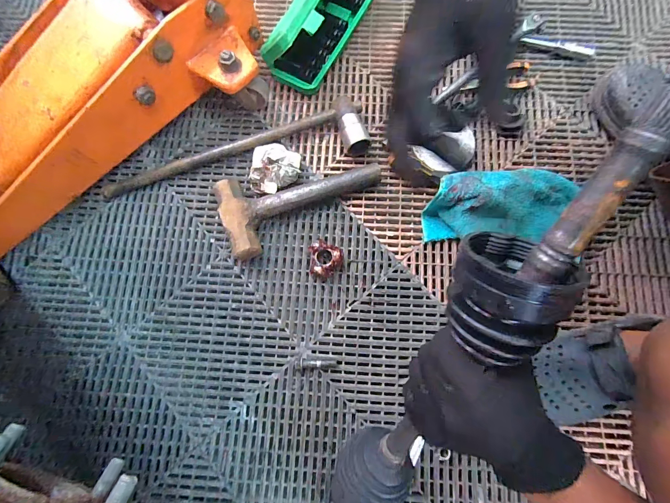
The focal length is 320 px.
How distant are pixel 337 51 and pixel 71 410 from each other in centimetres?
71.5

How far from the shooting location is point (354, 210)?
0.530m

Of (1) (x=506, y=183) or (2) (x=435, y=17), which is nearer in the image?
(2) (x=435, y=17)

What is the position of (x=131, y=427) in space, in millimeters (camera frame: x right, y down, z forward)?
(-299, 258, 469)

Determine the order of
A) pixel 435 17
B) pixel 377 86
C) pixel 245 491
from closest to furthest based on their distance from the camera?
pixel 435 17 < pixel 245 491 < pixel 377 86

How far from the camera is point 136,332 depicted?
0.503 metres

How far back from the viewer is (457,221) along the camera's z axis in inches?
19.29

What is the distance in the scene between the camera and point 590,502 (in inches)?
8.62

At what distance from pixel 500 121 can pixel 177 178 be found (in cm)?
55.8

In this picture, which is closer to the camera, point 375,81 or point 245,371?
point 245,371

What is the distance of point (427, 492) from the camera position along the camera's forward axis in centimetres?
44.2

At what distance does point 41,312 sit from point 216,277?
0.279 m

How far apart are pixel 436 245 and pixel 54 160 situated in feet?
1.882

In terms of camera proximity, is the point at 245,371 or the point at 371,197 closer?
the point at 245,371

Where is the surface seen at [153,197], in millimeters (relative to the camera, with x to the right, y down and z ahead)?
(-312, -93, 550)

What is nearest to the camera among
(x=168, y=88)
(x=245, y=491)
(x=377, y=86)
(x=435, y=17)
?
(x=435, y=17)

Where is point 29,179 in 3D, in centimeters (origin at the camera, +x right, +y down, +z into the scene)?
(-42.7, -10.0, 44.6)

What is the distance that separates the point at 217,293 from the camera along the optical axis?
51.0 centimetres

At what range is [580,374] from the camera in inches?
15.72

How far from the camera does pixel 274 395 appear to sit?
47.7cm

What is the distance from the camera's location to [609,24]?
23.33 inches

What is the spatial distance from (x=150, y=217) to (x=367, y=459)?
487 millimetres

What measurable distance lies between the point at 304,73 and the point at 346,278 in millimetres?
360
